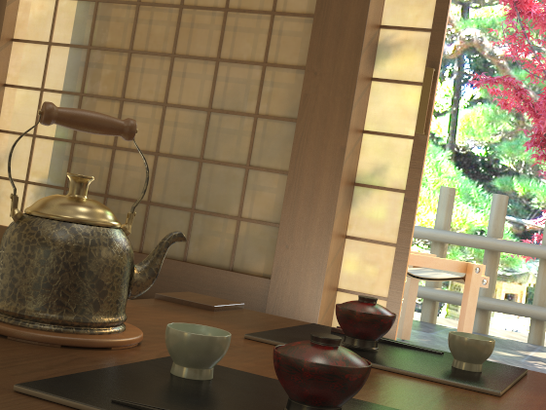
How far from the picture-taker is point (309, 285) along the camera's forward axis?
12.7 feet

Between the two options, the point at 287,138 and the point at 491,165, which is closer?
the point at 287,138

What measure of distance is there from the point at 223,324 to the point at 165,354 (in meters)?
0.35

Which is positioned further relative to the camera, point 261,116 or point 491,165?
point 491,165

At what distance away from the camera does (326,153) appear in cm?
389

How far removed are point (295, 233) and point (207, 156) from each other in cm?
64

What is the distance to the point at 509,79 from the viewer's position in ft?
22.9

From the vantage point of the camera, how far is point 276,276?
3942 mm

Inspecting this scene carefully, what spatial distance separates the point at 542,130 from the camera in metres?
6.50

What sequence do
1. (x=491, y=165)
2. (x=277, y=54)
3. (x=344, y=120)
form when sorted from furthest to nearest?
(x=491, y=165)
(x=277, y=54)
(x=344, y=120)

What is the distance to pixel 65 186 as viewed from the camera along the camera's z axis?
455 cm

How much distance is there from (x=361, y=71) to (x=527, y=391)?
2.77 metres

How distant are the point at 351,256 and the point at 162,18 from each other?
5.10 feet

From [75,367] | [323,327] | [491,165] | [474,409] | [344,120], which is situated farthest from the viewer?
[491,165]

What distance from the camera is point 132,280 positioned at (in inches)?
46.4

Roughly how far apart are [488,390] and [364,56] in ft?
9.38

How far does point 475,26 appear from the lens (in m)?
9.79

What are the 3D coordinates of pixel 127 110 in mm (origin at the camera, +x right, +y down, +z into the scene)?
(-738, -482, 4436)

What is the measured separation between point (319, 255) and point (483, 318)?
111 inches

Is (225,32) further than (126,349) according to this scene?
Yes

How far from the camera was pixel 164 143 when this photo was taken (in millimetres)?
4339

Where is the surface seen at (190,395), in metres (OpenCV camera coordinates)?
(-0.08, 0.19, 0.87)

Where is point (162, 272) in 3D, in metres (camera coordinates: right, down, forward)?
(-0.54, 0.33, 4.24)
